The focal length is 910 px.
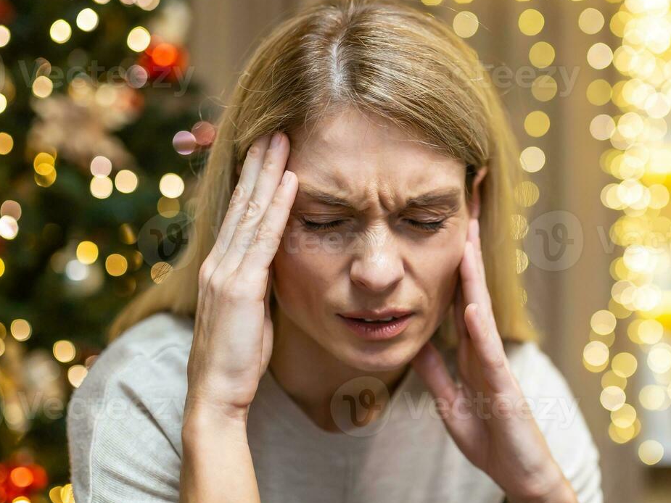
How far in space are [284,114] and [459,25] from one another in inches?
68.5

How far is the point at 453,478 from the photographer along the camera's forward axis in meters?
1.27

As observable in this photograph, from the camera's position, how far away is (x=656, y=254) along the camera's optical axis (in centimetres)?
257

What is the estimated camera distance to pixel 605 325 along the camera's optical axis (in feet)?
8.37

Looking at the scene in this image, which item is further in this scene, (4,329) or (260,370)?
(4,329)

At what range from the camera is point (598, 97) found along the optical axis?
8.46 ft

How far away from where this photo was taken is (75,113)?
2.17 metres

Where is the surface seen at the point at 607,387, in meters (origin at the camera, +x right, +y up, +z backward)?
(0.78, -0.39, -2.55)

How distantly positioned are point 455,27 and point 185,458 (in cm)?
195

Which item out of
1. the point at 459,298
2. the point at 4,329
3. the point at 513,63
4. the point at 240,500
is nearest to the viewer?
the point at 240,500

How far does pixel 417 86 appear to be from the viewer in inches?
41.1

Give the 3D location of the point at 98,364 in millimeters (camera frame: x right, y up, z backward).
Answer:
(-301, -145, -1190)

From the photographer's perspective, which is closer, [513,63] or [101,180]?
[101,180]

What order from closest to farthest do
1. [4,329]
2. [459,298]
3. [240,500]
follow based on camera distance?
[240,500] → [459,298] → [4,329]

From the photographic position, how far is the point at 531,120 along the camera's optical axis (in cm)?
265

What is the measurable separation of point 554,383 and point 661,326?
1.42m

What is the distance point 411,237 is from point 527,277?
160cm

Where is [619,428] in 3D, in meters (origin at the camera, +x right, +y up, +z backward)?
(0.80, -0.50, -2.53)

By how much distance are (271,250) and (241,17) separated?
1970mm

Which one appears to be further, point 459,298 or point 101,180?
point 101,180

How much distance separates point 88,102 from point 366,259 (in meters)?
1.36

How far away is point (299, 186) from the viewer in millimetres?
1049

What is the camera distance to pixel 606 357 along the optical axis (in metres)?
2.55
